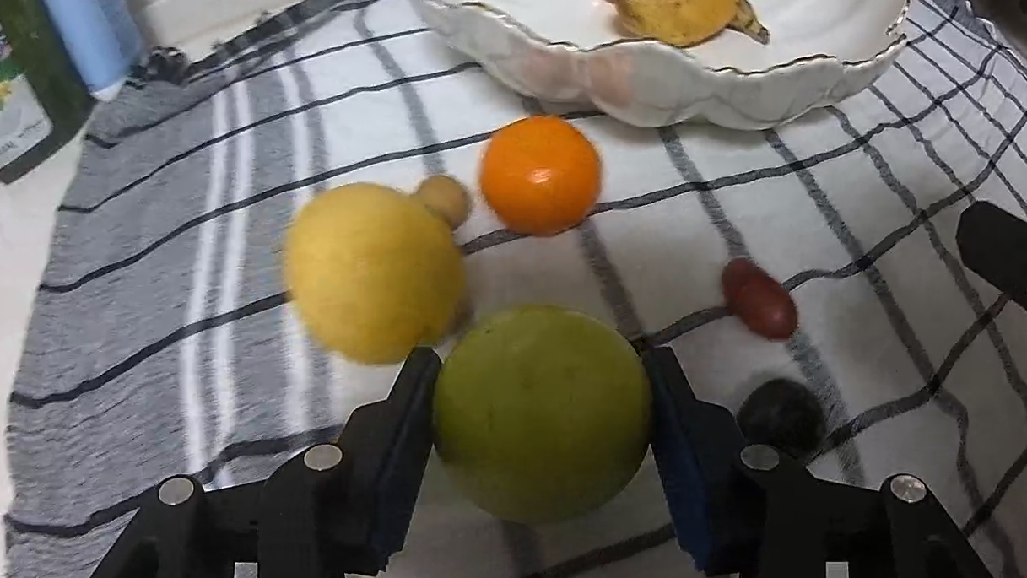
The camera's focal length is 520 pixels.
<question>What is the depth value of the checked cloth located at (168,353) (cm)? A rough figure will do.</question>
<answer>16 centimeters</answer>
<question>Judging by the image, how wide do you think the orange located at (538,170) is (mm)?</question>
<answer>43 millimeters</answer>
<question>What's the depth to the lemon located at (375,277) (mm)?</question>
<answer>133 millimeters</answer>
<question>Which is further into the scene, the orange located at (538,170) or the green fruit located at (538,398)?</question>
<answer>the orange</answer>
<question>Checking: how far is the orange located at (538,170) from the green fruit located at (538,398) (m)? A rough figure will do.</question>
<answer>0.10 meters</answer>
